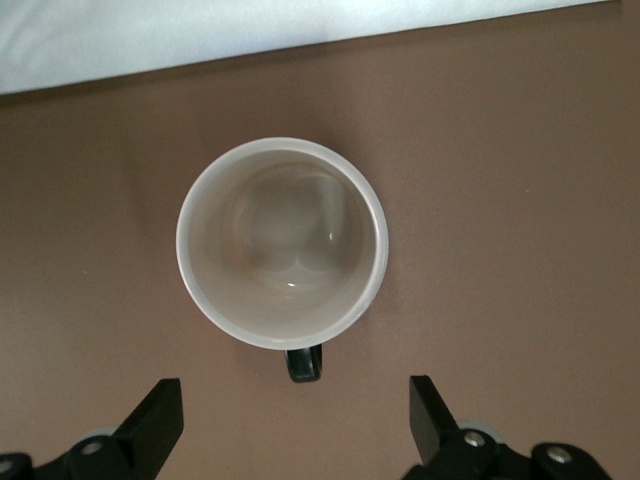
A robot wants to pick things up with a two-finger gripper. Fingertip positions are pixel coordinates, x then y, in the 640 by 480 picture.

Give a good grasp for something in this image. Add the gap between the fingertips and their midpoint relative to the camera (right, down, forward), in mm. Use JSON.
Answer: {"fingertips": [[328, 275], [372, 315]], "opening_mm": 31, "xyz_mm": [15, 28, 203]}

